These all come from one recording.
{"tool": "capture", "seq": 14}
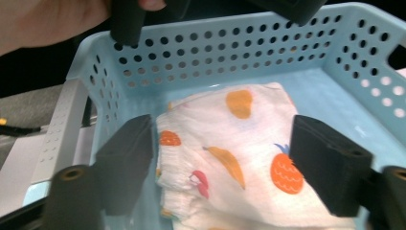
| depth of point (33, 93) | 128.4 cm. |
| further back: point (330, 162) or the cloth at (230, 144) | The cloth at (230, 144). |
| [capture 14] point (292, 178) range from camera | 16.7 cm. |
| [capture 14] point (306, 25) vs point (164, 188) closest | Point (164, 188). |
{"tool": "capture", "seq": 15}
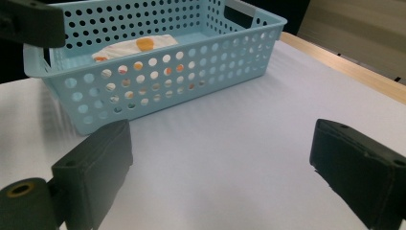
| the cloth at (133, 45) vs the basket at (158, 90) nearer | The basket. |
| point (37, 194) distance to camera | 5.0 cm. |
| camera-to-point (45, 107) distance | 26.1 cm. |
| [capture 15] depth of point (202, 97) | 28.2 cm. |
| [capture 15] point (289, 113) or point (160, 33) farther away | Point (160, 33). |
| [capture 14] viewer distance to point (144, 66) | 22.3 cm. |
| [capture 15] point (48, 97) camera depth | 27.5 cm. |
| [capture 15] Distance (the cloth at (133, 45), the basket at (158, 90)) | 14.1 cm. |
